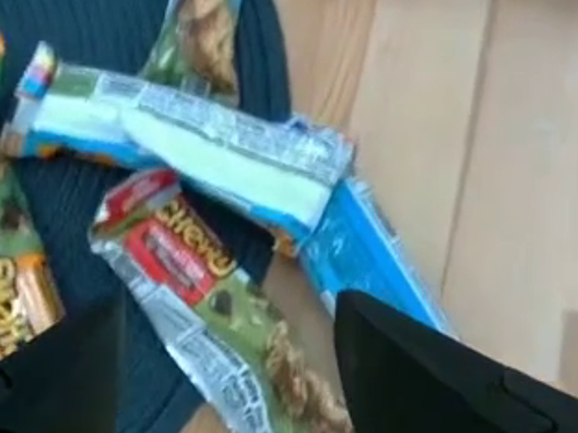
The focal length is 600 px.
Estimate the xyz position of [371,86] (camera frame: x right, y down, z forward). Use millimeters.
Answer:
(31, -51, 243)

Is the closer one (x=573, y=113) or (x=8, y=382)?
(x=8, y=382)

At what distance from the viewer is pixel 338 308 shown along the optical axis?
105 mm

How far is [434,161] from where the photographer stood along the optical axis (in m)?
0.238

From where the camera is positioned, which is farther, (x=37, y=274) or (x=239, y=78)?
(x=239, y=78)

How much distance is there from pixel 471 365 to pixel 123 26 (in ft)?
0.648

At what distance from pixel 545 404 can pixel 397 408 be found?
0.020m

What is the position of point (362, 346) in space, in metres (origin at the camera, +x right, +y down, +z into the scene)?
(0.011, 0.020, 0.095)

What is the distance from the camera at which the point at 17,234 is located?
18.2cm

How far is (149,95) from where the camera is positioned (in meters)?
0.195

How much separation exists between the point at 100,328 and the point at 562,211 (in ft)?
0.660

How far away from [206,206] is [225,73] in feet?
0.158

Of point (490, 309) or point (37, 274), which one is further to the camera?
point (490, 309)

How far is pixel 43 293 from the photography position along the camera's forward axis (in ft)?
0.596

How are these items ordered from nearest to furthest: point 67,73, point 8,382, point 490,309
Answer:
point 8,382
point 67,73
point 490,309

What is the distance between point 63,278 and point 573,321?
17.9 centimetres

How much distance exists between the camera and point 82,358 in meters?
0.075

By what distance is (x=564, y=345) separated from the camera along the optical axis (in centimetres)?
22.7

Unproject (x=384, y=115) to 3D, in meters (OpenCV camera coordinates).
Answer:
(0.035, -0.039, 0.240)

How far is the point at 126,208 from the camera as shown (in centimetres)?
18.5

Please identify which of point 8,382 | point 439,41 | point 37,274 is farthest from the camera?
point 439,41

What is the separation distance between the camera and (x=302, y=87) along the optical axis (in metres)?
0.237

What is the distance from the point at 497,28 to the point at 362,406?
207 millimetres
